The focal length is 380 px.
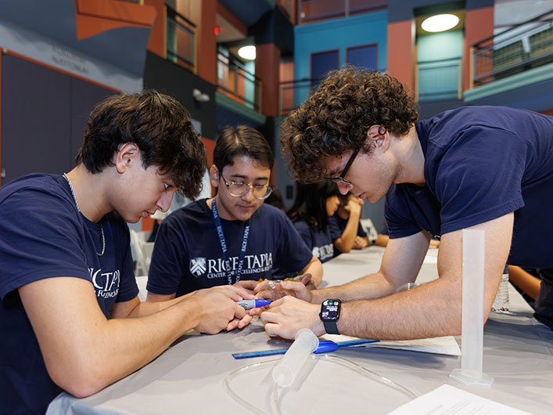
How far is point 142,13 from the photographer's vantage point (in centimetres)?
460

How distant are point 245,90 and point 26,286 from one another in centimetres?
1134

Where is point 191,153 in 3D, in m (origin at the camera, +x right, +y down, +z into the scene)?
(-0.25, -0.16, 1.12)

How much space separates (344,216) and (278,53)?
8.52 m

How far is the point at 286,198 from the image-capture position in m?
11.1

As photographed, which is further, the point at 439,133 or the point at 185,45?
the point at 185,45

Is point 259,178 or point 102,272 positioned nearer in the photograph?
point 102,272

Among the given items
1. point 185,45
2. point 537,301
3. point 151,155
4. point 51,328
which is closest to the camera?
point 51,328

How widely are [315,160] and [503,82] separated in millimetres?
7678

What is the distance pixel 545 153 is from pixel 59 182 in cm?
133

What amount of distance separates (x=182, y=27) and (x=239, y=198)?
244 inches

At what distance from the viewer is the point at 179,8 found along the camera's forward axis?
7626 millimetres

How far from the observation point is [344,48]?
11.0m

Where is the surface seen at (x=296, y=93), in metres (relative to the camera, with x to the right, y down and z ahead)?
(0.60, -3.37, 11.37)

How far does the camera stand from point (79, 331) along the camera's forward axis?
736mm

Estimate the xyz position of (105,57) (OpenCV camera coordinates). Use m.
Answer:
(-2.12, -1.85, 4.65)

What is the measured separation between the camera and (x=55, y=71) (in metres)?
4.00

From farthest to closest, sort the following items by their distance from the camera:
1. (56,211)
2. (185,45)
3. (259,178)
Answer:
1. (185,45)
2. (259,178)
3. (56,211)

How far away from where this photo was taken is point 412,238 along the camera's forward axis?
156cm

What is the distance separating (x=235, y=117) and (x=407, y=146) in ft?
29.4

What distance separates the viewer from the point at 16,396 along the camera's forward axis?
0.87 metres

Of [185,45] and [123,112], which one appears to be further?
[185,45]

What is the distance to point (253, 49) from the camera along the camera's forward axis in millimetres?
11272
